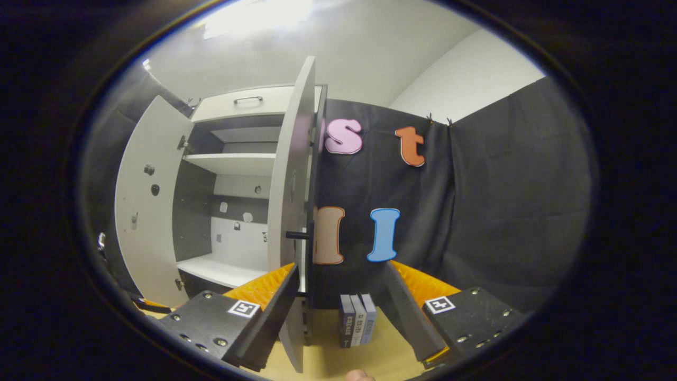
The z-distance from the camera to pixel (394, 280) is 11.7 centimeters.
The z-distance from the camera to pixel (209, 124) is 47.3 centimeters.
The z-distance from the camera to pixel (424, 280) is 10.2 centimeters.
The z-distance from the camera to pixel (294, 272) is 13.6 centimeters.
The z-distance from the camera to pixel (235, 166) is 55.6 centimeters.
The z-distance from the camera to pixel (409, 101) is 156.1 centimeters.
